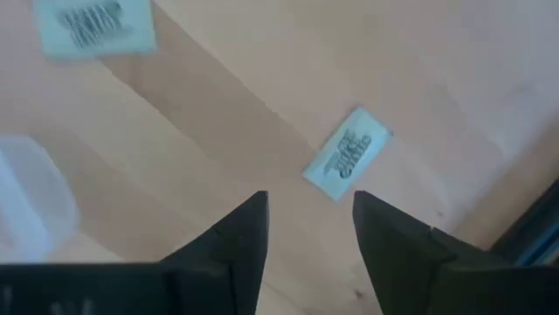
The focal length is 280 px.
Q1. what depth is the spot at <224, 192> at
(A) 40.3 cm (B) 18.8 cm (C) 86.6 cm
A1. (B)

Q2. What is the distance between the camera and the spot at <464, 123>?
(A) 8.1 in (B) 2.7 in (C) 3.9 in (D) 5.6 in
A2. (A)

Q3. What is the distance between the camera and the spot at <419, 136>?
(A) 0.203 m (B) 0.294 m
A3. (A)

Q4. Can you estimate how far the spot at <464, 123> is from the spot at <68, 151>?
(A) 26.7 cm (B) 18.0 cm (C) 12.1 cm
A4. (A)

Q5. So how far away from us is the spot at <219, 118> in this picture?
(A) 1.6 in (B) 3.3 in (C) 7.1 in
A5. (C)

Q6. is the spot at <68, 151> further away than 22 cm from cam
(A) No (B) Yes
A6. (A)

